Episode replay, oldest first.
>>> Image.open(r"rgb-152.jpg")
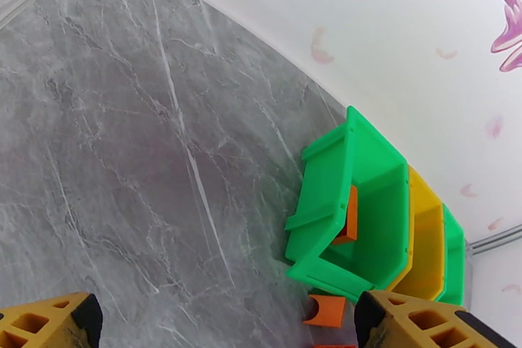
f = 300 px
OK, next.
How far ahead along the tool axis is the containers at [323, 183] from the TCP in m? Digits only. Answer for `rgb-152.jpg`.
0.186

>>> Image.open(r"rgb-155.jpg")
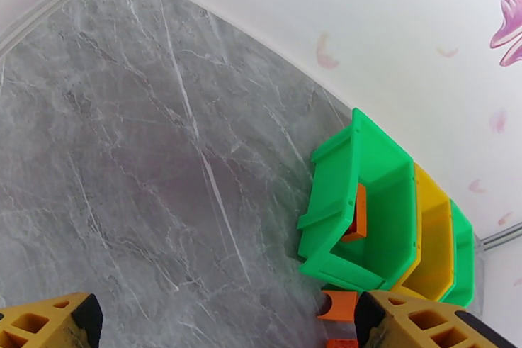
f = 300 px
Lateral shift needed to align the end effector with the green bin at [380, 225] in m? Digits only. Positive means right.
0.186

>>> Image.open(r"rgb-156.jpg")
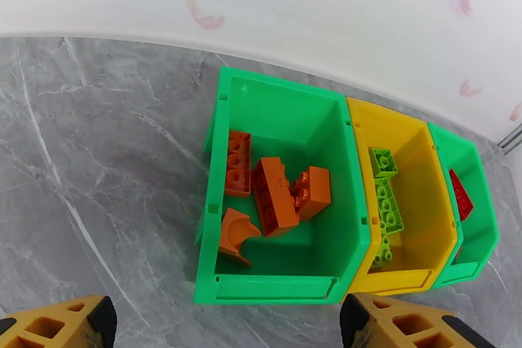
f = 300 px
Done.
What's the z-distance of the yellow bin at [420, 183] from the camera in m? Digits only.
0.273

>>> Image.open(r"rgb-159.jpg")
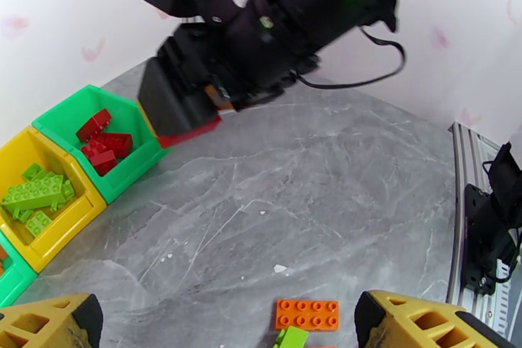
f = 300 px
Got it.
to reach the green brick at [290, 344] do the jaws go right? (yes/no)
yes

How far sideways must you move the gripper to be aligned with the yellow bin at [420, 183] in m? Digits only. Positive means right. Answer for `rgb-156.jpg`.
0.208

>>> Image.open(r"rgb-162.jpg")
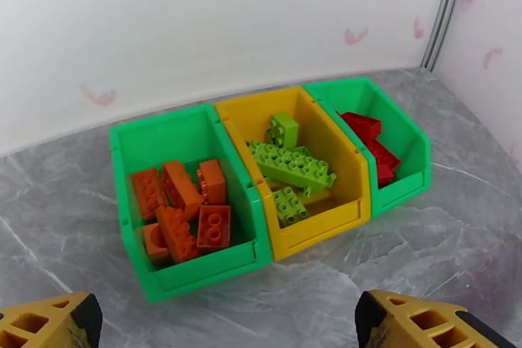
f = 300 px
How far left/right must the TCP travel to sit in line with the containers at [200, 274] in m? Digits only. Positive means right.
-0.028

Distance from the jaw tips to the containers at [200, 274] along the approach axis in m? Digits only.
0.119

